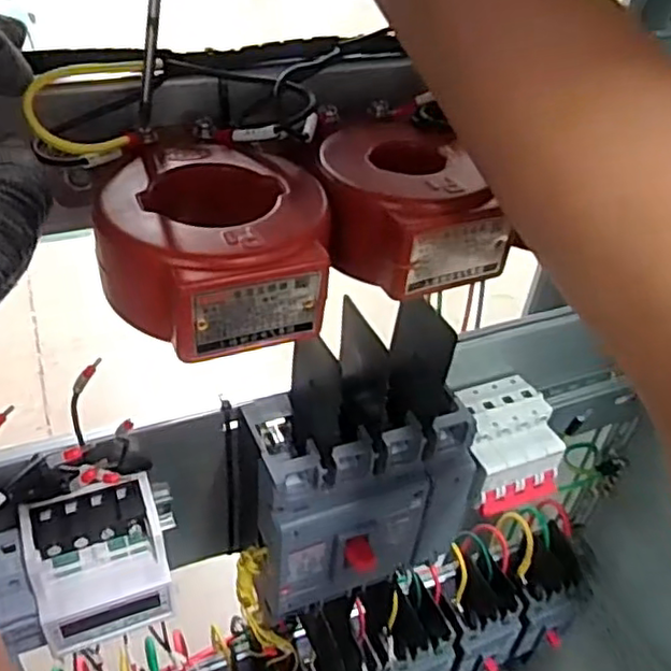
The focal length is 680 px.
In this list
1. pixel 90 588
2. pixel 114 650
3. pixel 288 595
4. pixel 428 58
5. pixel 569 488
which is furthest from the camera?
pixel 569 488

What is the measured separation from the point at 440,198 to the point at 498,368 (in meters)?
0.301

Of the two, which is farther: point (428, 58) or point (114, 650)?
point (114, 650)

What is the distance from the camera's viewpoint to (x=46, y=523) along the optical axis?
0.396 metres

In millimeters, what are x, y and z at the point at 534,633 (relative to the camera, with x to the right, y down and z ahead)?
(216, 324, 754)

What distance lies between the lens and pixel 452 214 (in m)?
0.268

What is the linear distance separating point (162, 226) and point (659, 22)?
1.726 feet

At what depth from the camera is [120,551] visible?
405 millimetres

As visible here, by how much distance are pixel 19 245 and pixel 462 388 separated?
1.236 ft

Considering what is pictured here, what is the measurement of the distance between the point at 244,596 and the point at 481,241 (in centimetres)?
31.3

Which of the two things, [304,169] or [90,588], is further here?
[90,588]

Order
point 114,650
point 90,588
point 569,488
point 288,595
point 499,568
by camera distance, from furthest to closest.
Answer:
point 569,488
point 499,568
point 114,650
point 288,595
point 90,588

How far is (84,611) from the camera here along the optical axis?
392 millimetres

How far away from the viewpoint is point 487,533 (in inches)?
28.89

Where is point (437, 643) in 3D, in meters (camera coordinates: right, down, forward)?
(0.100, 0.306, 0.687)

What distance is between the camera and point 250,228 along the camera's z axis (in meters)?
0.244

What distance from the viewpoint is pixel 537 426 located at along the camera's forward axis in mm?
514

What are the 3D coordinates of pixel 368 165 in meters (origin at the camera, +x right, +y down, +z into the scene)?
(0.014, -0.071, 0.286)

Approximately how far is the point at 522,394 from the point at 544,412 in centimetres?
2.2

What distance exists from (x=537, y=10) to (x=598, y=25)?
0.022 meters

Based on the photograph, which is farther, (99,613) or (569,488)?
(569,488)

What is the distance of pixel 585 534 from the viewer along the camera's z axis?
835 millimetres

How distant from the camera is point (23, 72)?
0.251 meters
